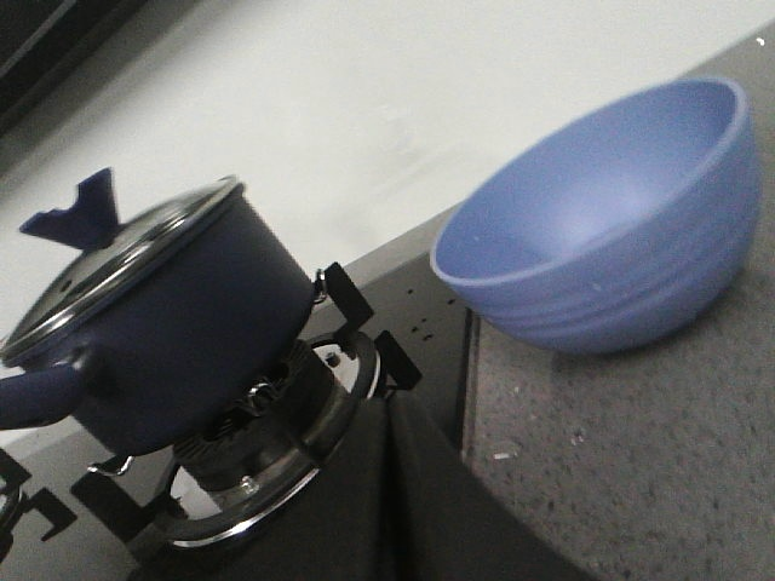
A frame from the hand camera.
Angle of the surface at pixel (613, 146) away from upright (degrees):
14
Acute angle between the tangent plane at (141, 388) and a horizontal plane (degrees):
89
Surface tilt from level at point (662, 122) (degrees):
80
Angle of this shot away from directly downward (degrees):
70
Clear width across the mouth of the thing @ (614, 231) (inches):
5.7
